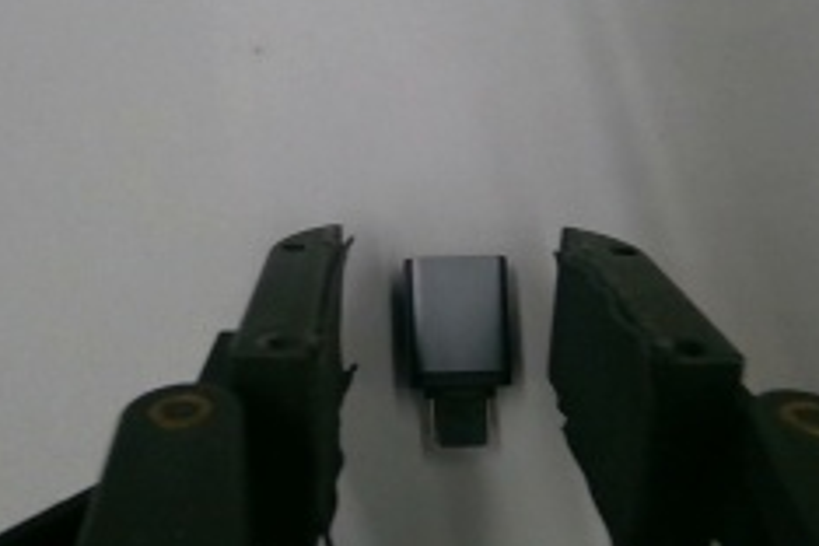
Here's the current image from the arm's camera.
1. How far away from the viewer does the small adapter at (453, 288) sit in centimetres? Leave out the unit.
11.1
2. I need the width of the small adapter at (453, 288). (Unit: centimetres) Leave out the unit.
1.6
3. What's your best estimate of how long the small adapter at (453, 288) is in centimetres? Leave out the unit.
2.8
